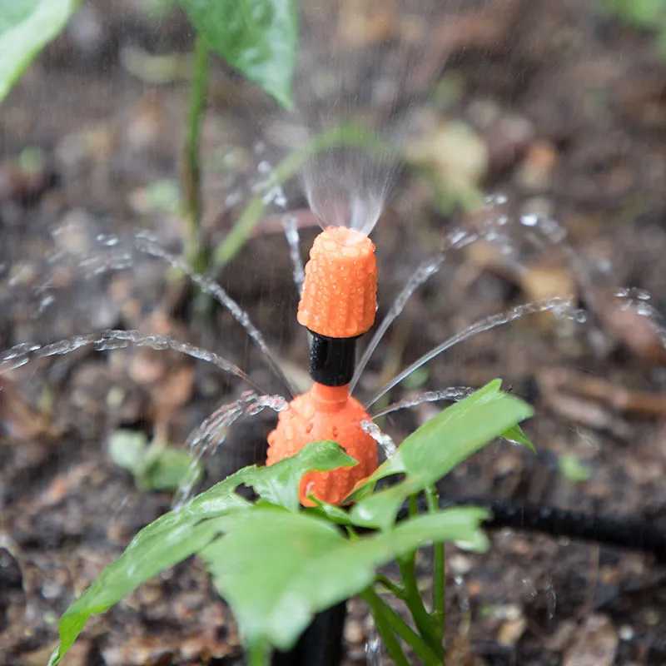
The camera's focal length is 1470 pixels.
Looking at this photo, what's the depth of the orange sprinkler nozzle located at 331,361 in centimetres?
Looks like 23.7 centimetres.
nearer the camera? the green leaf located at 309,564 or the plant stem located at 194,155
Pretty sure it's the green leaf.
Please estimate the real-world length of the orange sprinkler nozzle located at 331,361, taking its longest visible dimension. Answer in centimetres.
around 4.3 centimetres
Work out how far the black connector located at 332,360 is from the camera's viewpoint. Answer in centimetres.
Somewhere near 23.7 centimetres.
